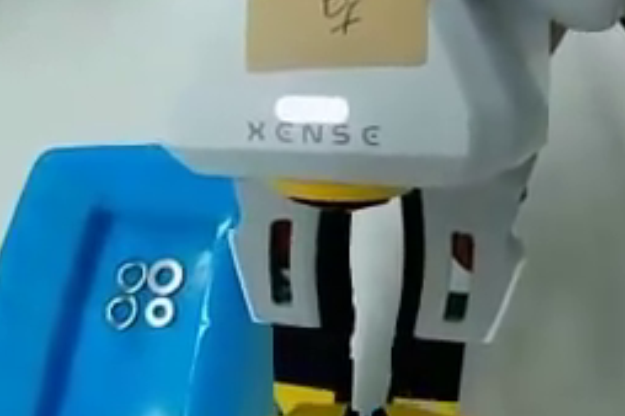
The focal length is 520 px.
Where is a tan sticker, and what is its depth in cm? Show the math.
Location: (338, 11)
Edge pixels: (250, 17), (427, 11)
Apparent size = √((427 − 250)² + (17 − 11)²) = 177 px
Actual size ≈ 2.5 cm
Depth = focal length × actual size ÷ apparent size = 520 × 2.5 ÷ 177 = 7.3 cm
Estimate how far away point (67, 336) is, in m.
0.227
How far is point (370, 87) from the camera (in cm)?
6.8
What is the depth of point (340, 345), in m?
0.157
